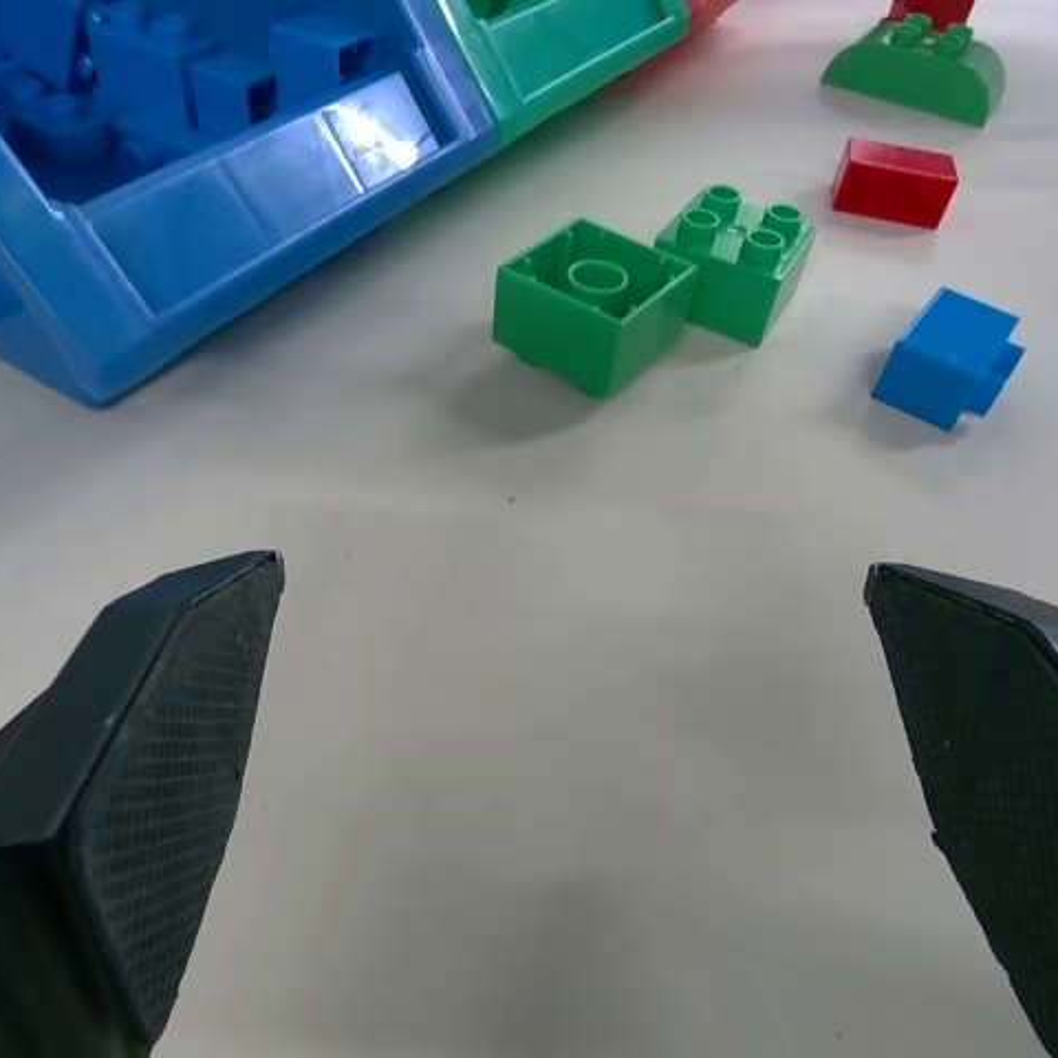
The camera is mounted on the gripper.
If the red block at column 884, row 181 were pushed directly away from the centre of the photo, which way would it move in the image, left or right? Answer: Right
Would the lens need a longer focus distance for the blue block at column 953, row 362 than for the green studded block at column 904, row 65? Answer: No
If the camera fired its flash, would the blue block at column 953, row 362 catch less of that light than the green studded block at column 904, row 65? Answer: No
